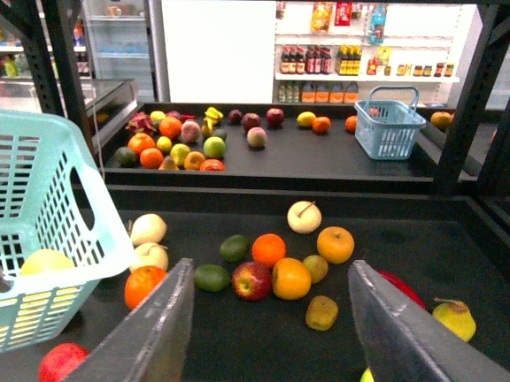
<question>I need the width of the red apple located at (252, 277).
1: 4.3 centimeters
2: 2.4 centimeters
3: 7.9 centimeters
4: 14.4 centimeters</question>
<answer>3</answer>
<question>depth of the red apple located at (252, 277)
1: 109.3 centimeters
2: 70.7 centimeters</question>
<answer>2</answer>
